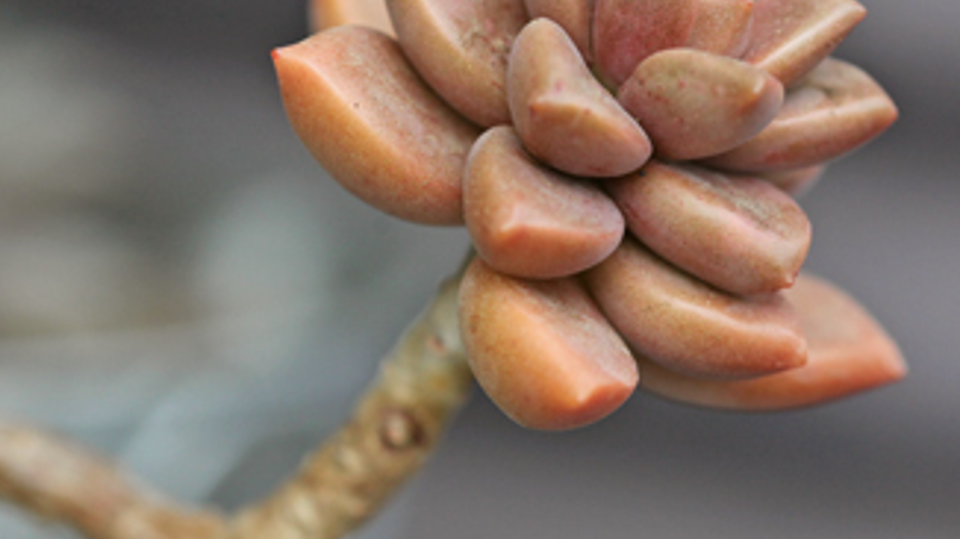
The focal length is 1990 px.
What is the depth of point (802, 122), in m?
0.156
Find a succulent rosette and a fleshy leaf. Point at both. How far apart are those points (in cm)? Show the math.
Succulent rosette: at (605, 136), depth ~ 14.7 cm
Fleshy leaf: at (823, 372), depth ~ 16.2 cm
Gap across the image ~ 2.8 cm
Depth gap = 16.2 - 14.7 = 1.5 cm
Total distance = sqrt(gap across the image**2 + depth gap**2) = sqrt(2.8**2 + 1.5**2) = 3.2 cm
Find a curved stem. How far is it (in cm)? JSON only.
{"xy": [54, 490], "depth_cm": 19.1}
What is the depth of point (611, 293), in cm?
15.6
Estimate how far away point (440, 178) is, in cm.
15.5
